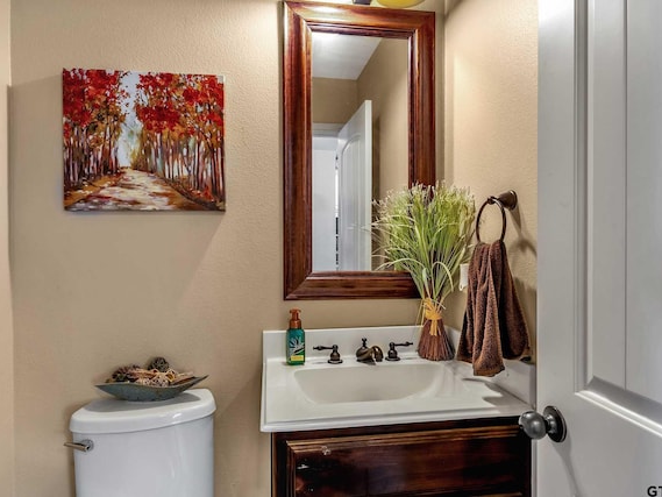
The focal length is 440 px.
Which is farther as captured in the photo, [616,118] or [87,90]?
[87,90]

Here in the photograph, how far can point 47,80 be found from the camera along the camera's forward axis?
1519 mm

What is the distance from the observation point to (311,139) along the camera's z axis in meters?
1.62

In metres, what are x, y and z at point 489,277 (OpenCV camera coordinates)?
(0.41, 0.08, 1.14)

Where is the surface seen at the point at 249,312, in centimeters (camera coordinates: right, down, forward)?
(-30, 23, 162)

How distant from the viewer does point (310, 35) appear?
1619 mm

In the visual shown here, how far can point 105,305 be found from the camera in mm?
1547

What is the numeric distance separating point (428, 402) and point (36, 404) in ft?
4.35

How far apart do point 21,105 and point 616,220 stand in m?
1.75

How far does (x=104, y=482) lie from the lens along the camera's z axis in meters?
1.34

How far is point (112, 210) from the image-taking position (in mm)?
1544

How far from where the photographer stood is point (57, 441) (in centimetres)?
153

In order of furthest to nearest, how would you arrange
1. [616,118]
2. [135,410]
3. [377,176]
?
1. [377,176]
2. [135,410]
3. [616,118]

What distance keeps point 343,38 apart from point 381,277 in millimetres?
901

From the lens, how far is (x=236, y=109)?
1.61m

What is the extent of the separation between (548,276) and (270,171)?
1.09 metres

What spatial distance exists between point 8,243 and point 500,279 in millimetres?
1560

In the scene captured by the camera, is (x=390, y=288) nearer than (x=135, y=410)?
No

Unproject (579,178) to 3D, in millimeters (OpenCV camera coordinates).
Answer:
(389, -109, 691)

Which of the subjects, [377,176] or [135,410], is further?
[377,176]

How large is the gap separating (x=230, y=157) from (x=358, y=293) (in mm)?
686

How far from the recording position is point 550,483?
30.5 inches

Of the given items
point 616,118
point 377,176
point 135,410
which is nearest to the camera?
point 616,118
